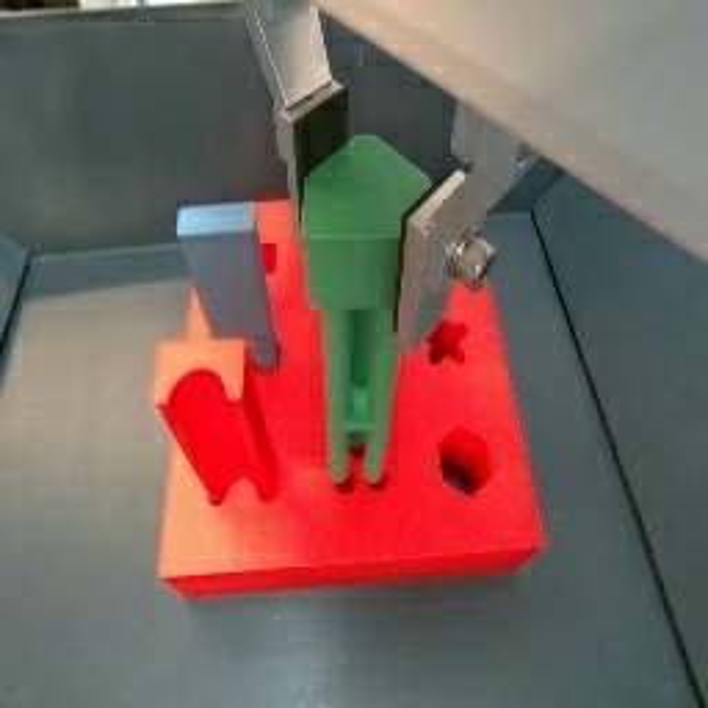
estimated 3D distance, the spot at pixel (64,253) to the red board at (305,543)	13.0 inches
3D distance between the spot at pixel (42,678) and the spot at pixel (388,277)	11.6 inches
farther item, the red board at (305,543) vs the spot at pixel (701,264)	the spot at pixel (701,264)
the spot at pixel (388,277) camera range	5.8 inches
the spot at pixel (64,253) camera range	16.2 inches
camera range to the spot at pixel (20,391)	13.9 inches
camera depth of the spot at pixel (42,678)	10.6 inches
estimated 3D distance, the spot at pixel (20,391) to the spot at pixel (499,427)	14.8 inches
